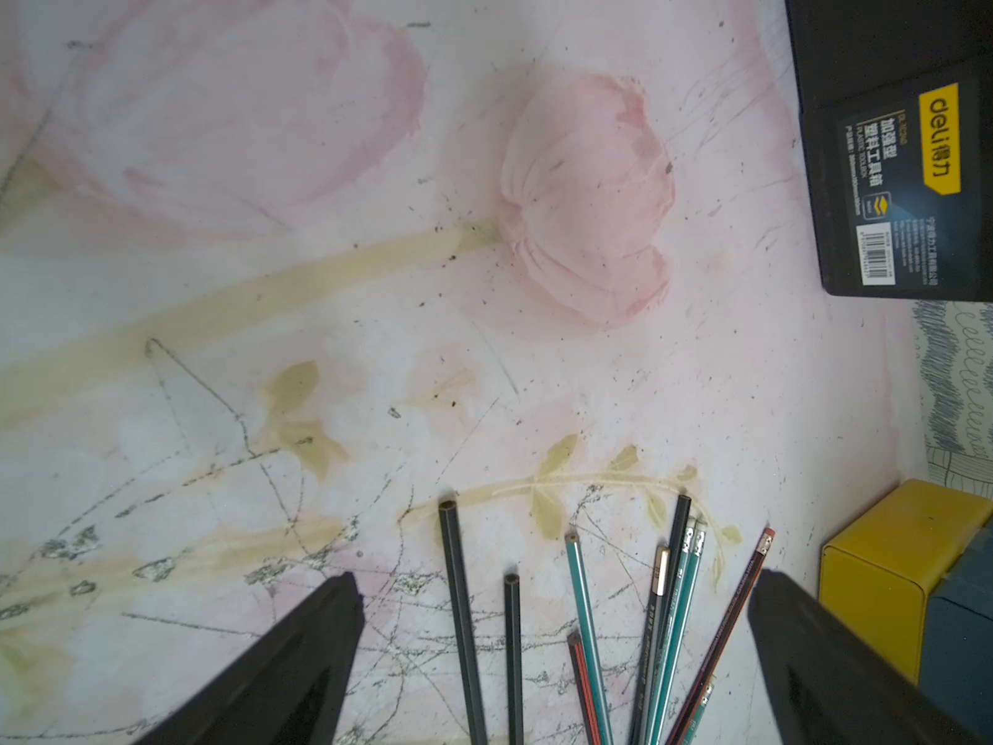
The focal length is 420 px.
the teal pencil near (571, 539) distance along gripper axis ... 9 cm.
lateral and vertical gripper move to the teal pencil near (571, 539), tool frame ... Right 1 cm / down 8 cm.
